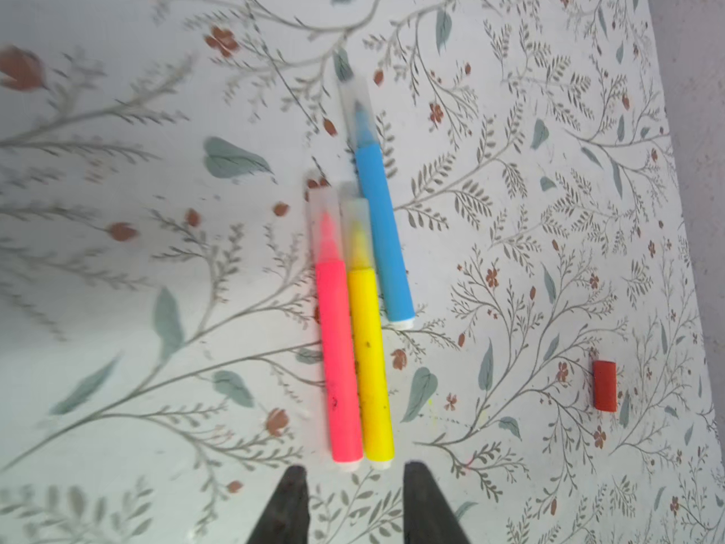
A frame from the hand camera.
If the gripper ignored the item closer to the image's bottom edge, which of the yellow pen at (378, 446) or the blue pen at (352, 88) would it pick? the blue pen
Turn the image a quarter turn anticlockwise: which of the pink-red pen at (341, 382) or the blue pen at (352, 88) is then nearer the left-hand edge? the blue pen
